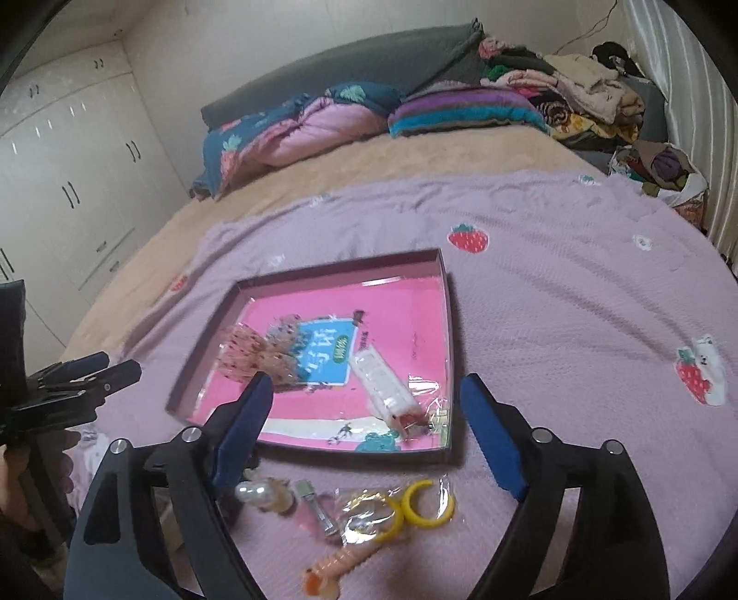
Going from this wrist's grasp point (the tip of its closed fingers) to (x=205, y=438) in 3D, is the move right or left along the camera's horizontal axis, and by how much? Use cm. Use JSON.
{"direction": "left", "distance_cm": 4.9}

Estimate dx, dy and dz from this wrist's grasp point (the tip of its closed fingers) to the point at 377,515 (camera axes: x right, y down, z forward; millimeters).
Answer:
(6, 106, 23)

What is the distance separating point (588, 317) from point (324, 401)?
0.905 feet

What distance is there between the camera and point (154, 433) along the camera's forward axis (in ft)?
0.874

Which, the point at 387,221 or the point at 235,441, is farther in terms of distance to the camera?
the point at 387,221

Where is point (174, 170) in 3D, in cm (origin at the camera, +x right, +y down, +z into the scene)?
(-195.7, -135.6, 216.1)

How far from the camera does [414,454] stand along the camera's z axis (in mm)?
171

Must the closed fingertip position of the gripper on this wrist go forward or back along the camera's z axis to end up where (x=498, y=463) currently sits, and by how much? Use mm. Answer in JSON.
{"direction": "back", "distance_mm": 56}

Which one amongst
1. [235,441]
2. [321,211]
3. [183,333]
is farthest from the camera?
[321,211]

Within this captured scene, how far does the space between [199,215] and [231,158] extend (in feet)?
0.974

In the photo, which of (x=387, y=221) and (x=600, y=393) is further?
(x=387, y=221)

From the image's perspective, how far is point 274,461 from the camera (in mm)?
218

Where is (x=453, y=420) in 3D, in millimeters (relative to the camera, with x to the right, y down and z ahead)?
(70, 94, 206)

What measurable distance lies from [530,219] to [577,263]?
119 millimetres

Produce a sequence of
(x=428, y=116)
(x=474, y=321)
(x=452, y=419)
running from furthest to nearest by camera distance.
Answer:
(x=428, y=116) → (x=474, y=321) → (x=452, y=419)

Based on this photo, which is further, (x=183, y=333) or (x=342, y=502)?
(x=183, y=333)

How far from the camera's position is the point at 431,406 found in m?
0.223

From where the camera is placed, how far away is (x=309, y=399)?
10.26 inches

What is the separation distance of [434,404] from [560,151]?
78.1cm

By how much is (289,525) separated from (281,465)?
0.057 m

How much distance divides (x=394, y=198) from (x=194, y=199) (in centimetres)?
155.6

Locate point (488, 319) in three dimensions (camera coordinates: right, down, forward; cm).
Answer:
(12.2, 1.6, 26.4)

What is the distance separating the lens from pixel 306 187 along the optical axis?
2.547 ft

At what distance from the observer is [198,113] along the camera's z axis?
1.766m

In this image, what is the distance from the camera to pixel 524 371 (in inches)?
8.33

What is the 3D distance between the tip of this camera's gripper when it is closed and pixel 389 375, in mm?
90

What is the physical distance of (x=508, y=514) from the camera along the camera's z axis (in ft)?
0.447
